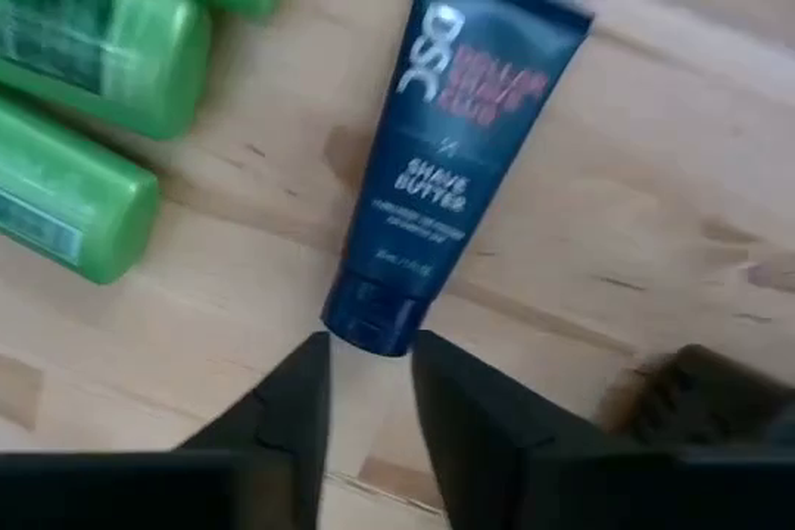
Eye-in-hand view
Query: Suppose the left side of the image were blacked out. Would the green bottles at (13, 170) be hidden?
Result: yes
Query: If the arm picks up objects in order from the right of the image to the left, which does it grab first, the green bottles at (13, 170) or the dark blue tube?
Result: the dark blue tube
